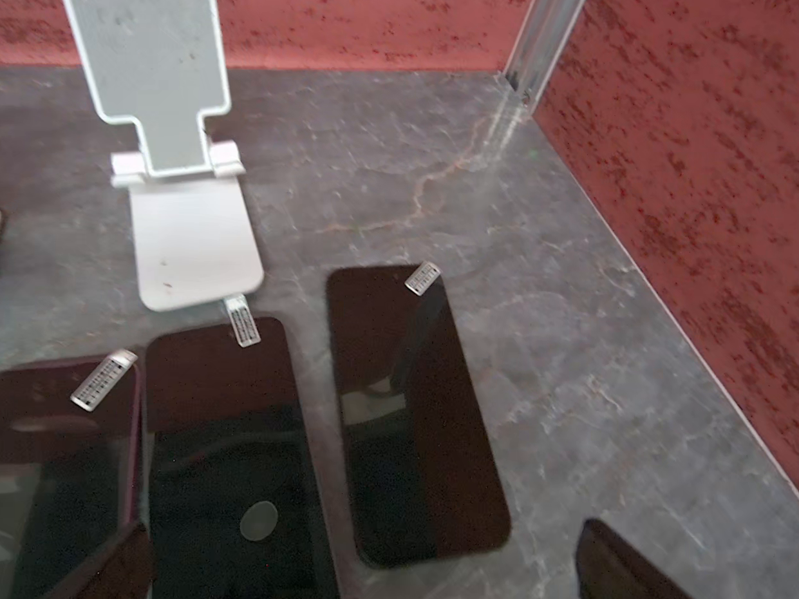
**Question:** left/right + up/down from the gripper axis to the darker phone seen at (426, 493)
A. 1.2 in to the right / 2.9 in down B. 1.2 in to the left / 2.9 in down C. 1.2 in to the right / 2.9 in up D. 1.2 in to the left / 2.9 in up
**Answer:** A. 1.2 in to the right / 2.9 in down

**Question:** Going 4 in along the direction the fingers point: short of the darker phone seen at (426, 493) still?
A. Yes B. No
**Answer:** B. No

